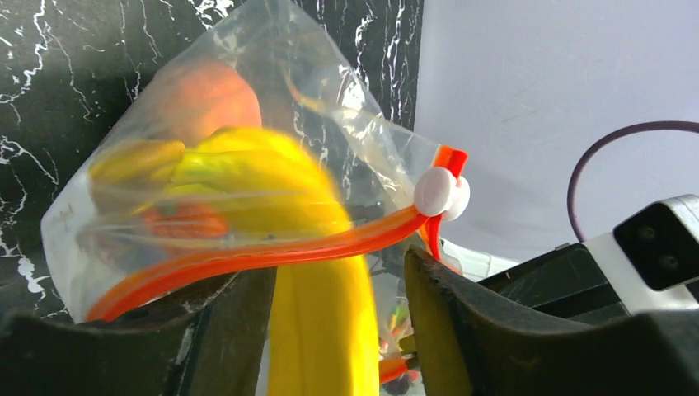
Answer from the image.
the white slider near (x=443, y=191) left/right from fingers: 3 centimeters to the right
